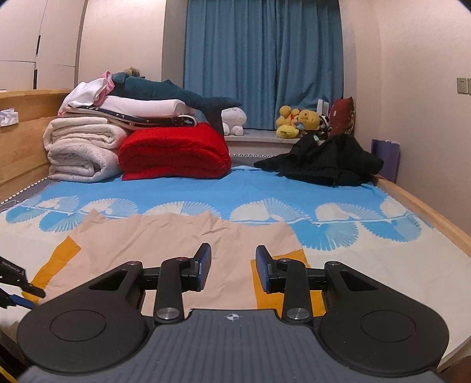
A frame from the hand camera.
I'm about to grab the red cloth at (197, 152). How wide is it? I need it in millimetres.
roughly 250 mm

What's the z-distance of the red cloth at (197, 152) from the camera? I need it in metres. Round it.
roughly 1.02 m

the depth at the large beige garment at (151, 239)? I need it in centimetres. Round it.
roughly 45 cm

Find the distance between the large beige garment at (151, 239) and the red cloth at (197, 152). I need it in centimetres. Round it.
roughly 65 cm

